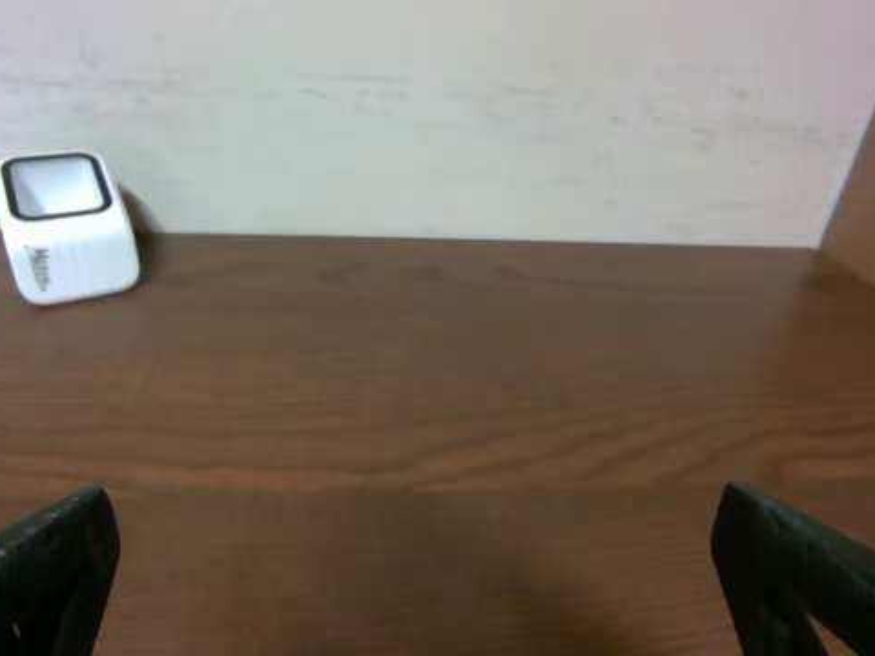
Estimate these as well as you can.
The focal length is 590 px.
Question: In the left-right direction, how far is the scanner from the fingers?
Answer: Left by 26.0 centimetres.

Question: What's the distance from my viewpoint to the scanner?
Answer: 44.2 centimetres.

